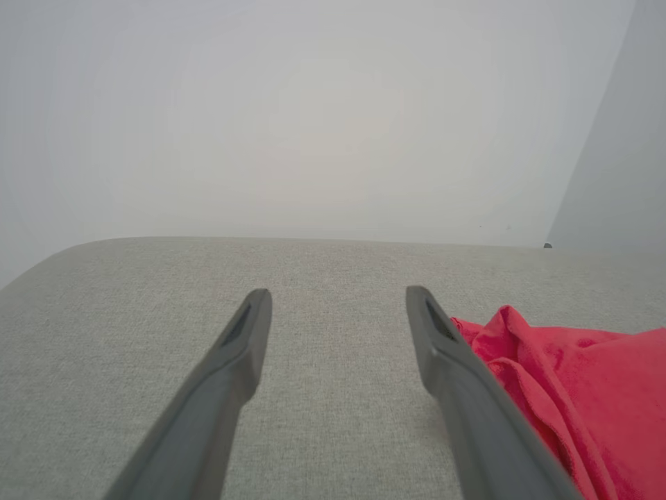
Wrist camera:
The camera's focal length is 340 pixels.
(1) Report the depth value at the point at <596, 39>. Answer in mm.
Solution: 570 millimetres.
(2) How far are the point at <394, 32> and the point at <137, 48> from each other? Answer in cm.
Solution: 40.8 centimetres.
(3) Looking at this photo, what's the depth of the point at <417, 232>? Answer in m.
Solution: 0.719 metres.
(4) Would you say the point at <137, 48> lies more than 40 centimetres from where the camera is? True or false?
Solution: True.
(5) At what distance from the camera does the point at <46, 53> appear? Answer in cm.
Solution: 53.2 centimetres.
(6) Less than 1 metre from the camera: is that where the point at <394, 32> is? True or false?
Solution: True.
